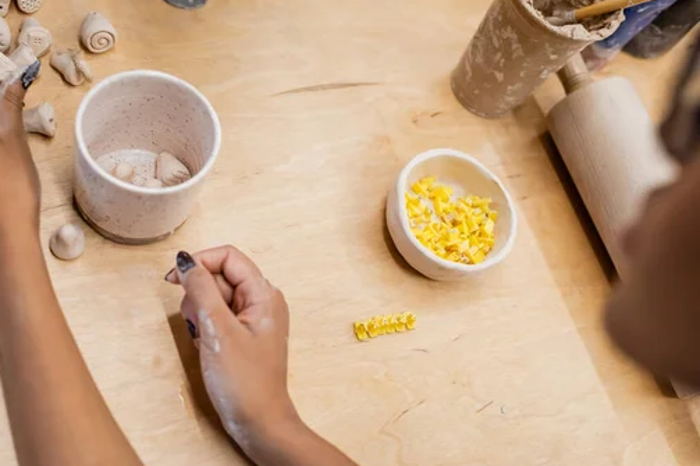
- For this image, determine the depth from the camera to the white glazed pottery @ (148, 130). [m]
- approx. 0.839 metres
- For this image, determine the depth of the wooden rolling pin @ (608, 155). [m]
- approx. 0.932 metres
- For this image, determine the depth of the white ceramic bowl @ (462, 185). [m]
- approx. 0.932 metres
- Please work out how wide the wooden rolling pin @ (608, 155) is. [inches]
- approx. 3.0 inches
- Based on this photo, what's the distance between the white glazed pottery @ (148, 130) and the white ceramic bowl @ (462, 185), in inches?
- approx. 10.1 inches
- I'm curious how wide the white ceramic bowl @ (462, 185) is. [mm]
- approx. 94 millimetres
